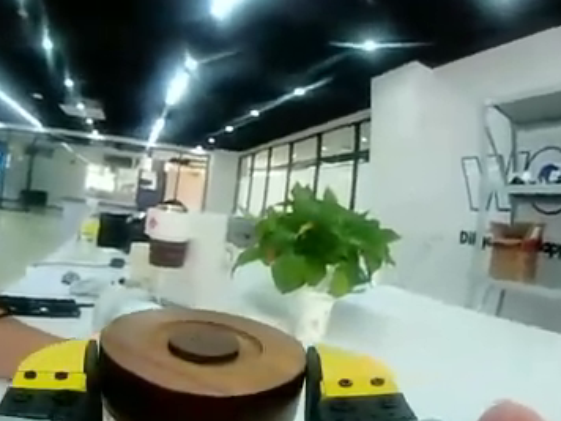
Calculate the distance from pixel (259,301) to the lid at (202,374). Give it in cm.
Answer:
76
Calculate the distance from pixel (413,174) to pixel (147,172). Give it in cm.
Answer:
410
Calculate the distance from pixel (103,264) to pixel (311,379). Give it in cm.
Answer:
96
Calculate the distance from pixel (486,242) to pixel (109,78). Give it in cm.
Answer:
470
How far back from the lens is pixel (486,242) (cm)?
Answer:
197
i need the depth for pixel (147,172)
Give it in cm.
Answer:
520
